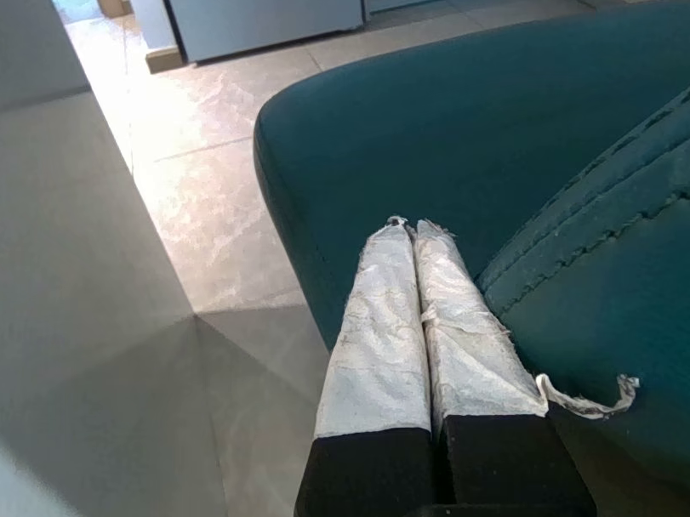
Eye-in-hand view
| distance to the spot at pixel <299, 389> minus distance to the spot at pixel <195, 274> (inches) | -8.7 |
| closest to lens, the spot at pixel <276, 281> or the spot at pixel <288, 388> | spot at pixel <288, 388> |
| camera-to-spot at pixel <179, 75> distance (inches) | 71.3 |
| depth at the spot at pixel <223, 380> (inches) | 37.7 |
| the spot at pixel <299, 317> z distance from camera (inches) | 41.2 |
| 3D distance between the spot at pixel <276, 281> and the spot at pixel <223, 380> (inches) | 9.5 |
